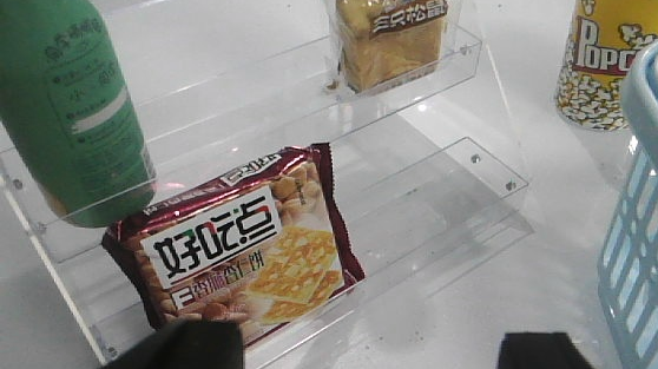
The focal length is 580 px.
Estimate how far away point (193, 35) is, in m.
0.69
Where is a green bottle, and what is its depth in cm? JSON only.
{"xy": [66, 107], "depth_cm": 29.2}
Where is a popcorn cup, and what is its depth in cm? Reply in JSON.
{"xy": [622, 11], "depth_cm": 49.4}
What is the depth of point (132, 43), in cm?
68.0
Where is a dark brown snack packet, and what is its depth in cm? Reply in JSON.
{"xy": [248, 249], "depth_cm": 35.7}
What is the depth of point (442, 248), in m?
0.48
